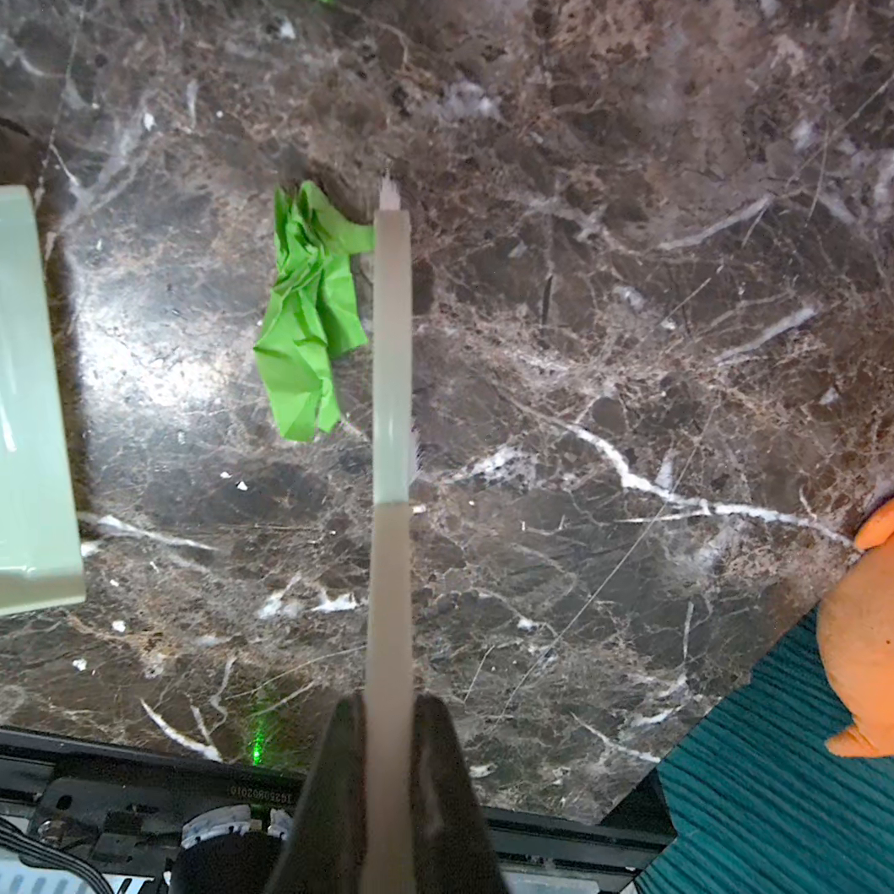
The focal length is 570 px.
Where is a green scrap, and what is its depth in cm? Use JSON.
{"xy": [312, 318], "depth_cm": 18.5}
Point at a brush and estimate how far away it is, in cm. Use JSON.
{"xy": [391, 685], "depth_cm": 8.5}
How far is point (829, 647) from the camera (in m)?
0.32
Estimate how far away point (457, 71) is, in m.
0.17
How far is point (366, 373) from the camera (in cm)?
20.5
